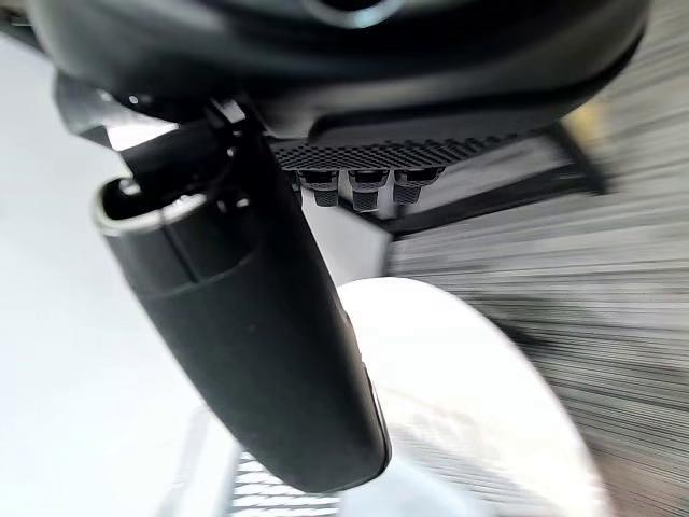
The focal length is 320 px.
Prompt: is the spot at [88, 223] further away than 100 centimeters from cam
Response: no

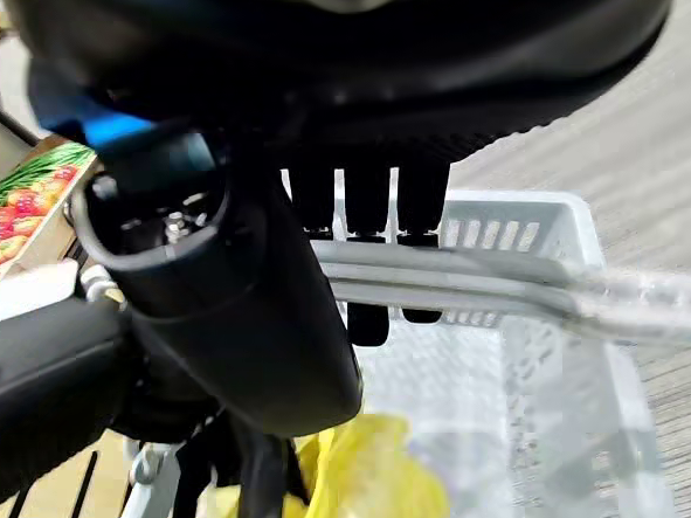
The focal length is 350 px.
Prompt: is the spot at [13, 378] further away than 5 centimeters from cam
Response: yes

